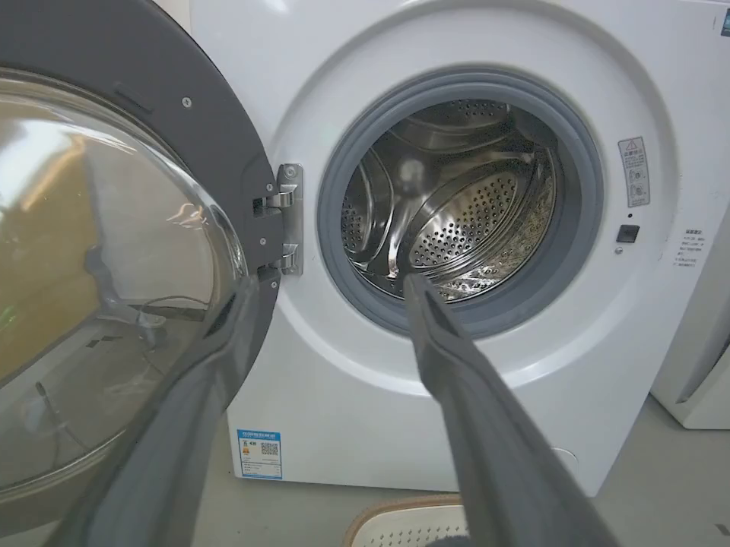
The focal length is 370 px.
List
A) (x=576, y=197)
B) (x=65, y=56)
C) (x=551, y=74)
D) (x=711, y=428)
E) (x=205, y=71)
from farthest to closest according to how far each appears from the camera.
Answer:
(x=711, y=428)
(x=576, y=197)
(x=551, y=74)
(x=205, y=71)
(x=65, y=56)

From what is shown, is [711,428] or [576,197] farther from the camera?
[711,428]

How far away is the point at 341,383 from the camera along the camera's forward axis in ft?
1.73

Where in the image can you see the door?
(46, 265)

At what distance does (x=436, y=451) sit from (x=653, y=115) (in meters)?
0.52

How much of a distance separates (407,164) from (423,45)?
41.2 cm

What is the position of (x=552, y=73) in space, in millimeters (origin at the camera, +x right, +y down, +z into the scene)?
(194, -208, 386)

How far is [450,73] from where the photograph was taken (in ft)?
1.28

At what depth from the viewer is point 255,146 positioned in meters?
0.34

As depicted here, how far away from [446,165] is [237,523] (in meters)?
0.76

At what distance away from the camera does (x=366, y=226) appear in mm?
839

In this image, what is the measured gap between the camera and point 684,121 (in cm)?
38.9

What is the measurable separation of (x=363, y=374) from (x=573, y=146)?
383mm

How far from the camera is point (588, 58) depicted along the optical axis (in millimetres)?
379

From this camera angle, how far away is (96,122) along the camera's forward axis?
0.743ft

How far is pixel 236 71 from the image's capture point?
0.36 m

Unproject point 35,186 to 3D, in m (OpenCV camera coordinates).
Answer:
(-0.212, -0.056, 0.217)

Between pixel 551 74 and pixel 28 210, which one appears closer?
pixel 28 210
